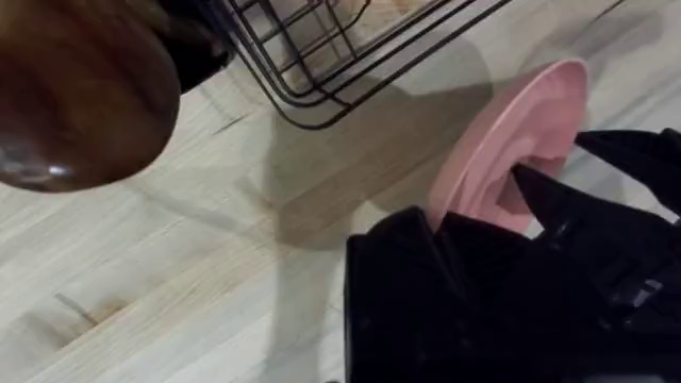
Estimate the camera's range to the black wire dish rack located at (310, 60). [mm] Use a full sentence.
Looking through the camera, the black wire dish rack located at (310, 60) is about 342 millimetres away.
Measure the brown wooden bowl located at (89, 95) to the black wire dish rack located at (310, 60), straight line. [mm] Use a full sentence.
A string stretched from the brown wooden bowl located at (89, 95) to the black wire dish rack located at (310, 60) would measure 247 millimetres.
